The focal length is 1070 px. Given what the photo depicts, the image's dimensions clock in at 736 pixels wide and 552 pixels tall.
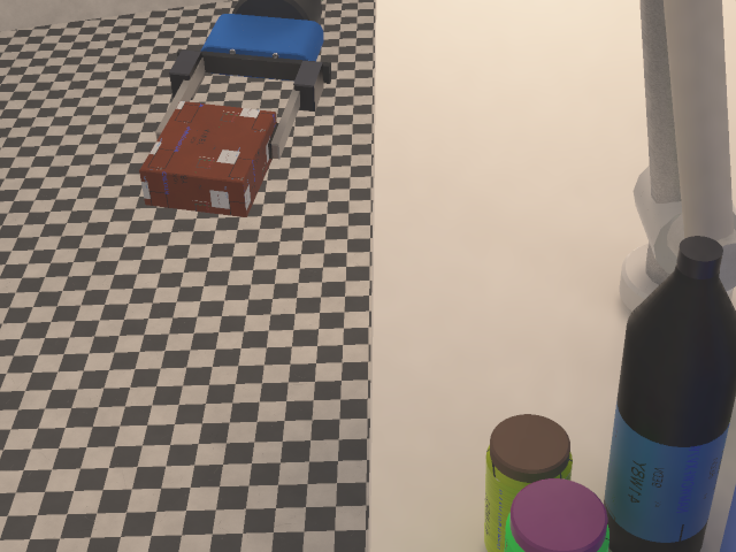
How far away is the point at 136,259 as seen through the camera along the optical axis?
9.060 ft

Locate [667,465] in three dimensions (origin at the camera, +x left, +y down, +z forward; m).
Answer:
(-0.232, 0.146, 0.823)

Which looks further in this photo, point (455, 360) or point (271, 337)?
point (271, 337)

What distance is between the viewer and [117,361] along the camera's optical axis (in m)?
2.46

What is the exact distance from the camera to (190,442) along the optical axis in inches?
88.41

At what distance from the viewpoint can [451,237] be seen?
1.30m

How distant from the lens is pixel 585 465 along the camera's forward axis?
1002mm

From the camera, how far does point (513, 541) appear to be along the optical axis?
78.4cm

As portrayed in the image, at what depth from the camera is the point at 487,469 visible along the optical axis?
86.9 cm

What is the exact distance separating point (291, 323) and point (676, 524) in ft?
5.64

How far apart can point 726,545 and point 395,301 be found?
0.49m

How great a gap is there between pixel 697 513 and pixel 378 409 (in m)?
0.34

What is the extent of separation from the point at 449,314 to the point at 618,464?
1.168 feet

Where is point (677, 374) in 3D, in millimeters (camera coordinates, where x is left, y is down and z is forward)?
(-223, 71, 766)

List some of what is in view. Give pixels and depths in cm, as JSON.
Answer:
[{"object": "bottle", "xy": [674, 406], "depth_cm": 78.5}, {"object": "box", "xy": [209, 159], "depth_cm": 72.0}]

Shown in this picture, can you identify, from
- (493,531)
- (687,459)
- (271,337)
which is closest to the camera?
(687,459)

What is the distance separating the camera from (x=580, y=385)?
1.08 metres

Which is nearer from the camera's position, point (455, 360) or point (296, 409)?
point (455, 360)
